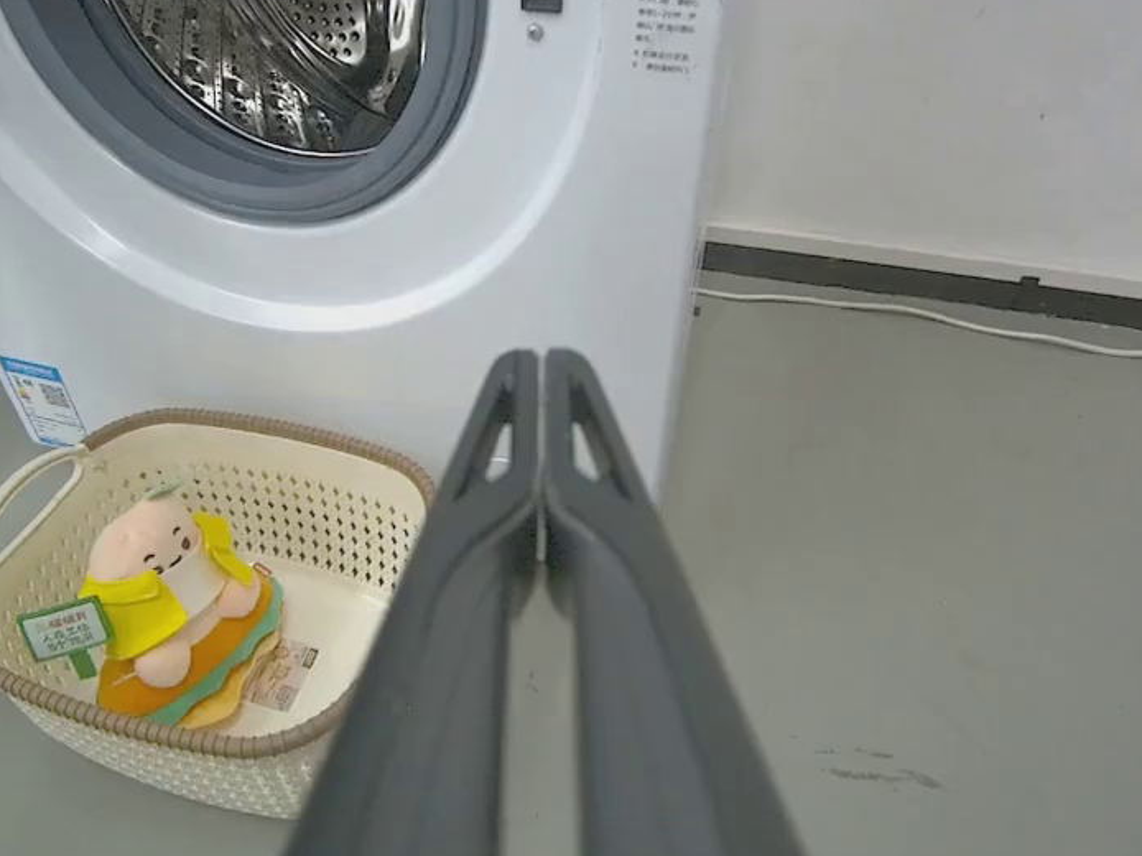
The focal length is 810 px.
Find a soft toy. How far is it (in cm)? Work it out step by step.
Location: (191, 603)
Edges: (85, 584), (275, 631)
Size in the image = sqrt((275 - 85)^2 + (631 - 584)^2) = 196 px
Real size: about 14.0 cm
Distance = focal length * real size / size in the image = 810 * 14.0 / 196 = 57.9 cm
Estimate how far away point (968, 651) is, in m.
0.638
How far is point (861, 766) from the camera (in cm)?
56.8
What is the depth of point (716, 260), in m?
1.060
